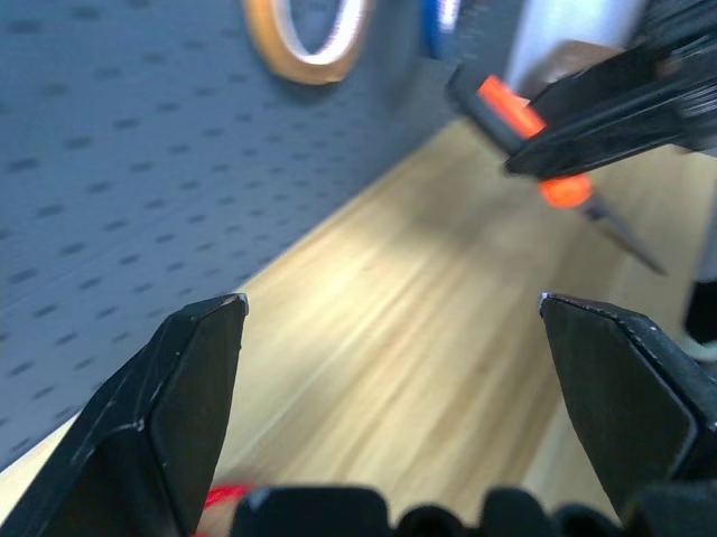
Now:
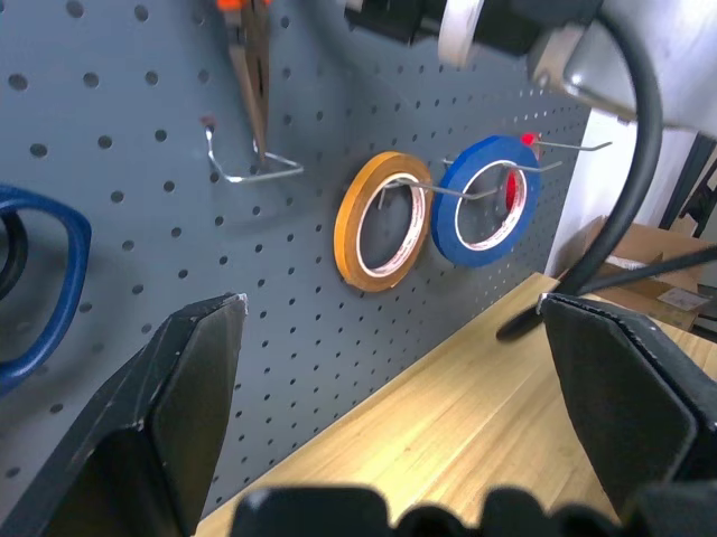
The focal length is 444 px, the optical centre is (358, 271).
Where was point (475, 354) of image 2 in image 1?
[432, 175]
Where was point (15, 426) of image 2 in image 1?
out of view
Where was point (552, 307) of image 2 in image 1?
on the gripper
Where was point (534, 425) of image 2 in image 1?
[495, 237]
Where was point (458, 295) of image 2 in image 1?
[411, 110]
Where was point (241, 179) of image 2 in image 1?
out of view
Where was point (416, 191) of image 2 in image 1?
out of view
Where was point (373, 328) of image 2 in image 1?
[315, 140]
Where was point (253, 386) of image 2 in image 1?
[177, 204]
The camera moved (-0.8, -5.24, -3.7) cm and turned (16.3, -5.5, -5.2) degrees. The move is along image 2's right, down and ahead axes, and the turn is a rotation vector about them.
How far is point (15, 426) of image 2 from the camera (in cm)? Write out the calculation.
In image 1: out of view, so can't triangulate
Depth by eye ≈ 19.9 cm
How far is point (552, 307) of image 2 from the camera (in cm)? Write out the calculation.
In image 1: it moves with the camera, so can't triangulate
Depth by eye ≈ 10.4 cm
